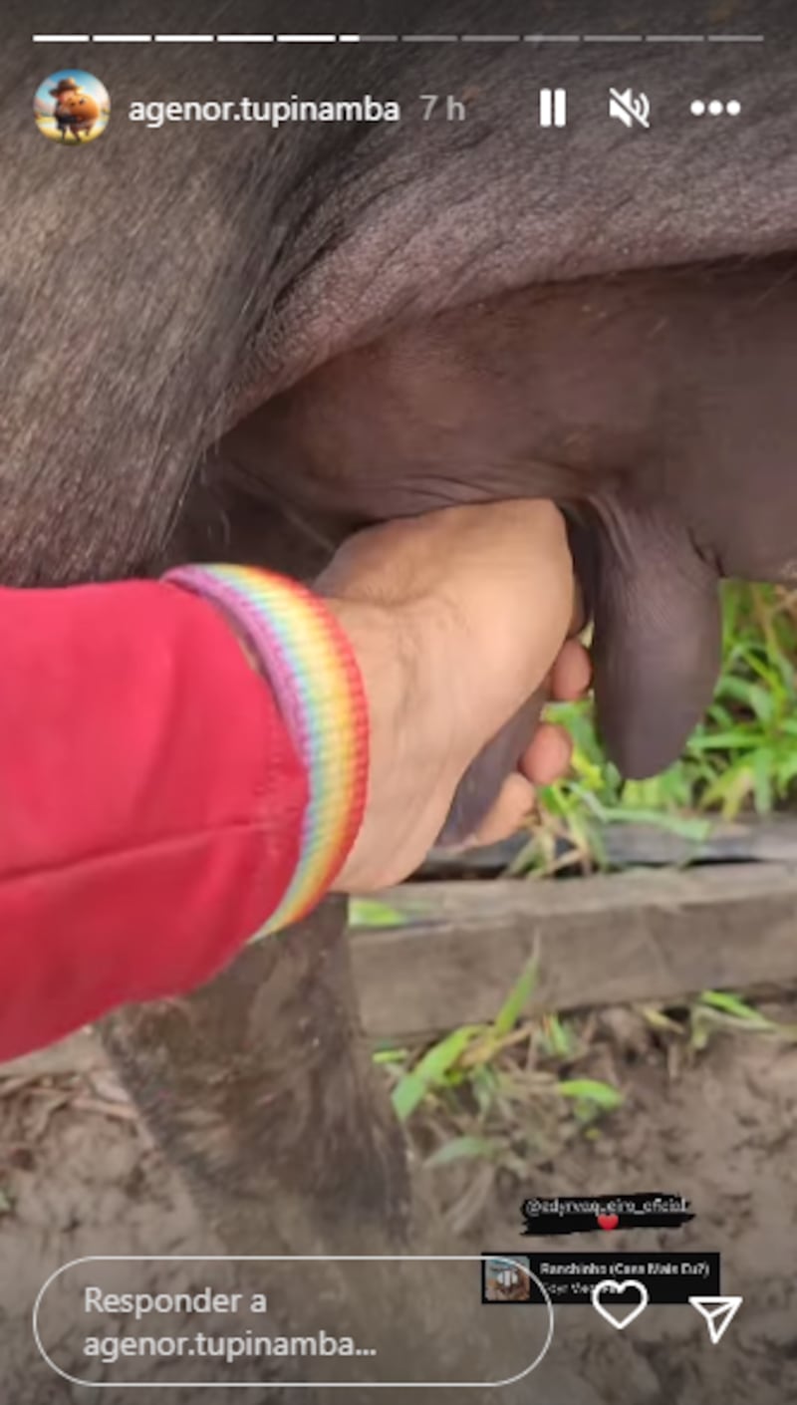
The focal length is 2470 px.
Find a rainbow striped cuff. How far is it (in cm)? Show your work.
Pixel: (305, 711)
Opposite edges: (266, 571), (334, 880)
Size in the image = √((334 - 266)² + (880 - 571)²) = 316 px
True size ≈ 7.0 cm
Depth = focal length × true size / size in the image = 2470 × 7.0 / 316 = 54.7 cm
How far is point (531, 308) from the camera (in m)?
0.61
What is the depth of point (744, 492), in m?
0.64
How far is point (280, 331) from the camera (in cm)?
60.6
